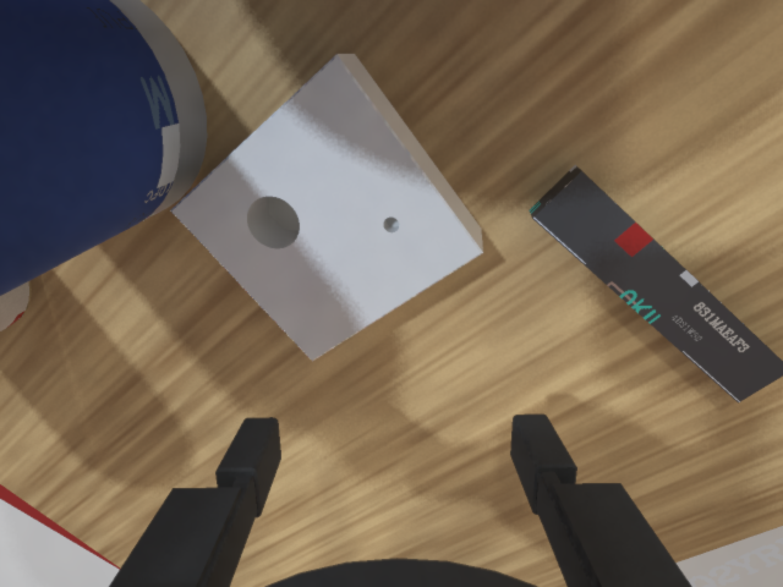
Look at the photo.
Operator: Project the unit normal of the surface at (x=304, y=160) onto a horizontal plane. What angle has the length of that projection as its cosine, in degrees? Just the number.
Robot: 90
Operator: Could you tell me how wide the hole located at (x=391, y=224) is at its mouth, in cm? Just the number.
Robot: 0.4
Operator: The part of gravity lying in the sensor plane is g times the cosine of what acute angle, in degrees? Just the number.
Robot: 62
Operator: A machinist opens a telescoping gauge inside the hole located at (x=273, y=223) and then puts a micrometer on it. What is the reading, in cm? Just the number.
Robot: 1.4
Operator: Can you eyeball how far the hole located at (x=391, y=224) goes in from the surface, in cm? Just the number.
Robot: 0.4
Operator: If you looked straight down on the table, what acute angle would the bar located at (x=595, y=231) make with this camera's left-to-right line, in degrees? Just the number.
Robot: 39
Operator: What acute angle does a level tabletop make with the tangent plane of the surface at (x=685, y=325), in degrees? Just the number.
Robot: 0
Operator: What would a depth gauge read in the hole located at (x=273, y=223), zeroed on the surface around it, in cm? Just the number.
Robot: 1.5
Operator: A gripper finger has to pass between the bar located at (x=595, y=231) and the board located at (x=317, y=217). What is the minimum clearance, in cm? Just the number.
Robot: 1.4
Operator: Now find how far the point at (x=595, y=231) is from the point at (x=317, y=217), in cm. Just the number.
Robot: 7.3
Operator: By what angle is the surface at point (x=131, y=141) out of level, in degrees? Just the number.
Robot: 90
